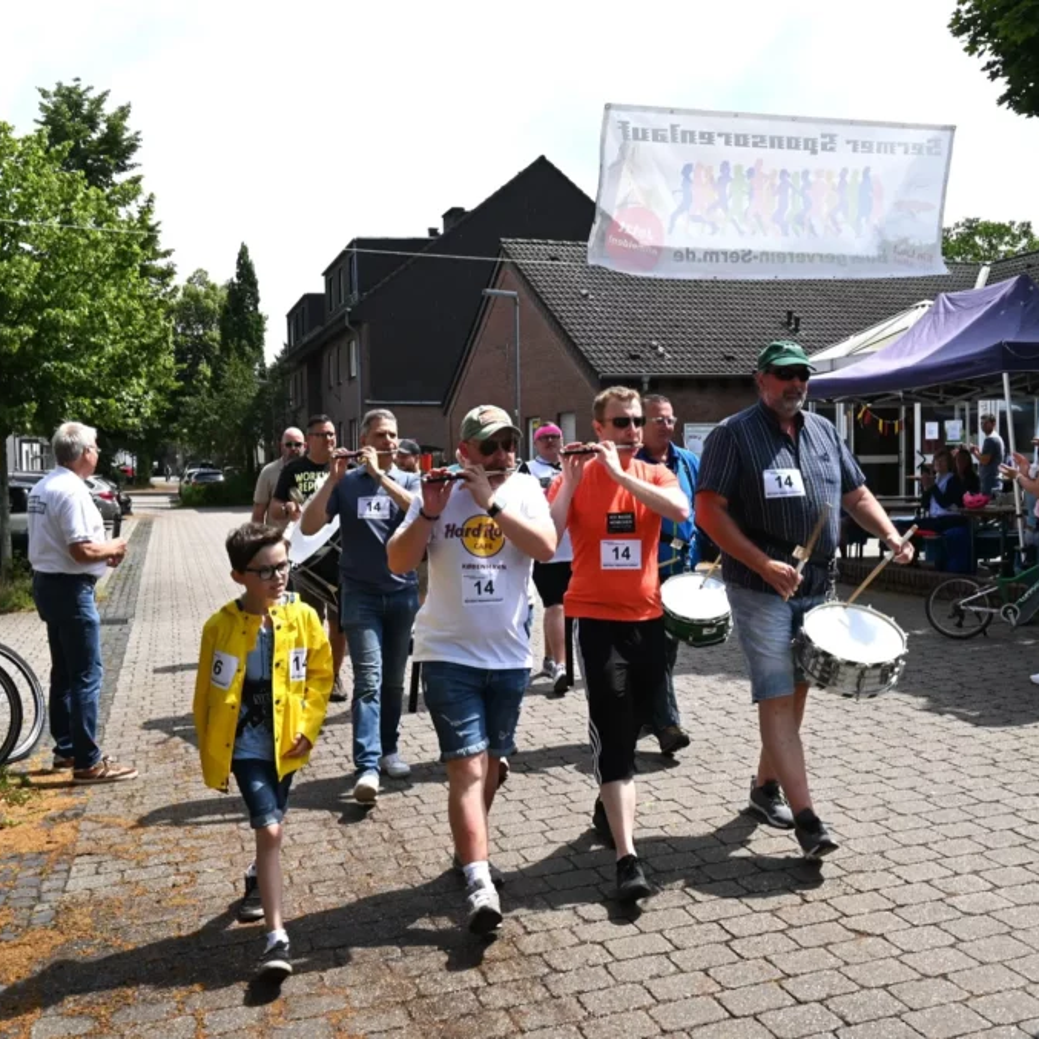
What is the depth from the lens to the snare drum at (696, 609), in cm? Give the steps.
Edges: (696, 571), (696, 647)
True size across the line of sight: about 31.6 cm
Apparent size = 647 - 571 = 76 px
Focal length: about 1270 px
Distance = focal length * true size / apparent size = 1270 * 31.6 / 76 = 528.1 cm
